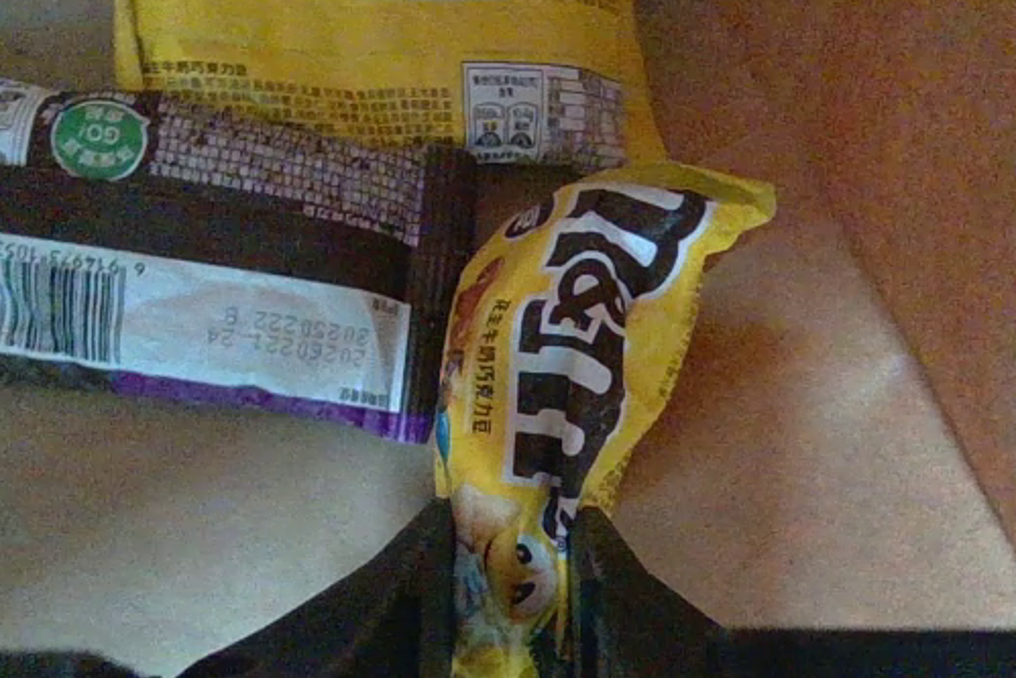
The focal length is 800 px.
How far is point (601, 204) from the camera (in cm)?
14.3
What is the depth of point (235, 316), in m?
0.147
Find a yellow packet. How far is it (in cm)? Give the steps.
Position in the image: (495, 47)
Edges: (117, 55), (640, 55)
Apparent size = 640 - 117 = 523 px
True size ≈ 11.2 cm
Distance from the camera = focal length × true size / apparent size = 800 × 11.2 / 523 = 17.1 cm
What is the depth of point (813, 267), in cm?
20.6
